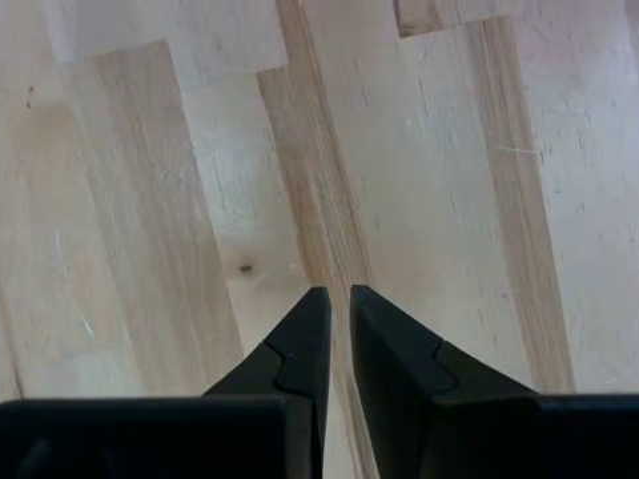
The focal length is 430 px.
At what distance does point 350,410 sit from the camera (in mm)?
180

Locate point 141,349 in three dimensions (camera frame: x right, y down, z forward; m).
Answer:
(-0.073, 0.045, 0.174)

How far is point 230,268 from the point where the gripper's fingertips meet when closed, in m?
0.076

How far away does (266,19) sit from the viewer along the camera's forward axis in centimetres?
16.5

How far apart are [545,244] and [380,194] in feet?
0.229

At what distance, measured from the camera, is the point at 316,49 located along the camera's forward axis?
0.545 ft

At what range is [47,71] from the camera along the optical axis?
0.163 meters

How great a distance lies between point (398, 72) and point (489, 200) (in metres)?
0.061

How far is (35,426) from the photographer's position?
1.38 inches

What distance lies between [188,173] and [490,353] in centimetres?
14.2

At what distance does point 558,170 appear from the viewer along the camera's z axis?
174 mm

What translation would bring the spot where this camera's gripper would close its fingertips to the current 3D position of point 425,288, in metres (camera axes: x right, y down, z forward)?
(0.036, 0.001, 0.067)

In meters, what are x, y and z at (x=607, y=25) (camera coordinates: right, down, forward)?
(0.111, -0.083, 0.170)

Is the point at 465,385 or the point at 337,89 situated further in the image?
the point at 337,89

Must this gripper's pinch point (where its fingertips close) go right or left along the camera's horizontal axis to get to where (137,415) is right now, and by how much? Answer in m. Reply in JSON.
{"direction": "left", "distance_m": 0.022}

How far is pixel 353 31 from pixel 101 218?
123mm

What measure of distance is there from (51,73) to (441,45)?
0.496 feet

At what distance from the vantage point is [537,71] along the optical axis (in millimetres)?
170

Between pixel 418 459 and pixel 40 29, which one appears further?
pixel 40 29

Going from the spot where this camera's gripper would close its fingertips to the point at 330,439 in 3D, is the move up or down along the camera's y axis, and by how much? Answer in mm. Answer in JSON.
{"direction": "down", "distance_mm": 65}

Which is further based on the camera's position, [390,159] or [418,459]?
[390,159]

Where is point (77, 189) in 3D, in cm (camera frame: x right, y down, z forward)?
(-9.6, -2.0, 16.7)

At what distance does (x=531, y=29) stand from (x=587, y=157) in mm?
55

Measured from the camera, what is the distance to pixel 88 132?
0.543 feet

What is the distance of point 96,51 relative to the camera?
163 millimetres
